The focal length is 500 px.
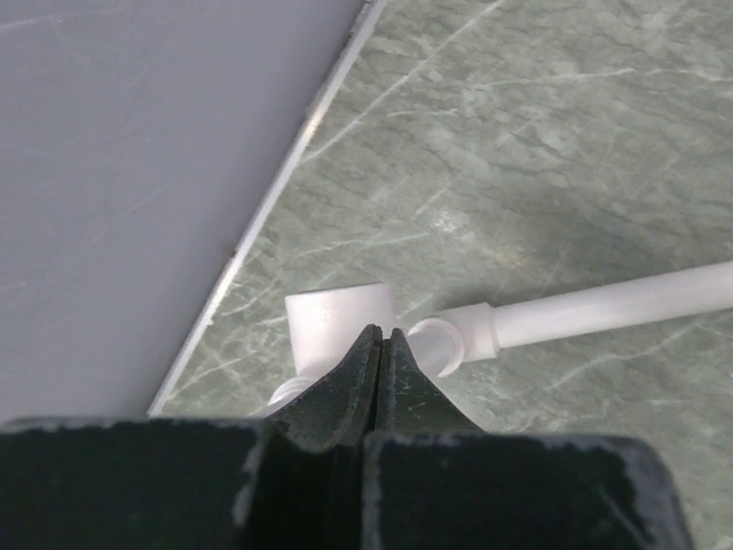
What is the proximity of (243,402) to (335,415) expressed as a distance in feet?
1.04

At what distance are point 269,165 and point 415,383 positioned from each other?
29.4cm

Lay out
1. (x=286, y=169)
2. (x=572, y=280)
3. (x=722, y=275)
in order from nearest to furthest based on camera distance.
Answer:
1. (x=722, y=275)
2. (x=572, y=280)
3. (x=286, y=169)

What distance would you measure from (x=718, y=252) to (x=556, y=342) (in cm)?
10.5

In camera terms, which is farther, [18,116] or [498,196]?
[498,196]

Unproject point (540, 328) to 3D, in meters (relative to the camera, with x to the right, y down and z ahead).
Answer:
(0.100, 0.031, 0.277)

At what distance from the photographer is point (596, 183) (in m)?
0.29

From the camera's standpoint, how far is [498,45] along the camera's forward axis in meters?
0.30

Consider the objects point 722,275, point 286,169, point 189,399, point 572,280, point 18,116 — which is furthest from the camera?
point 189,399

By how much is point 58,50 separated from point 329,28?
6.90 inches

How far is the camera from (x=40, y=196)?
0.830ft

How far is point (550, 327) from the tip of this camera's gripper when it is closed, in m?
0.16

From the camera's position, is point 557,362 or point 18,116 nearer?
point 18,116

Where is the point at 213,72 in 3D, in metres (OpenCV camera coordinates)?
(-0.087, -0.116, 0.292)

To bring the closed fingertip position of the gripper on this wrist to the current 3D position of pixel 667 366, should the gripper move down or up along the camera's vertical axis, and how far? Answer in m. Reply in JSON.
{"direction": "down", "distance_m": 0.035}

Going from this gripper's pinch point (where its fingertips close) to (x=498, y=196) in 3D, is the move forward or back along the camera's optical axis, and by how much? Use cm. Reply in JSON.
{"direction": "forward", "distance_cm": 15.8}

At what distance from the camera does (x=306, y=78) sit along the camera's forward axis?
0.35 meters

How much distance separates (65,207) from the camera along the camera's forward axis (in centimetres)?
26.8

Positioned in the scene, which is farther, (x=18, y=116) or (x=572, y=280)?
(x=572, y=280)

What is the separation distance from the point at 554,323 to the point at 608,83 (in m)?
0.15

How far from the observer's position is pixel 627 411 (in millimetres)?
285

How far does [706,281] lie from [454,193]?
153mm

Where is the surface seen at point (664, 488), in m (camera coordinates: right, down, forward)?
(0.020, 0.014, 0.031)

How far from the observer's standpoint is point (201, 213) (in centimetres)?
35.5

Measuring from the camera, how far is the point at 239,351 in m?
0.38

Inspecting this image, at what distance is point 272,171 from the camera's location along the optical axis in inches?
14.29

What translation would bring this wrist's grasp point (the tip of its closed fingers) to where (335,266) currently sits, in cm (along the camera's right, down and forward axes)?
(-2.7, -2.4, 19.8)
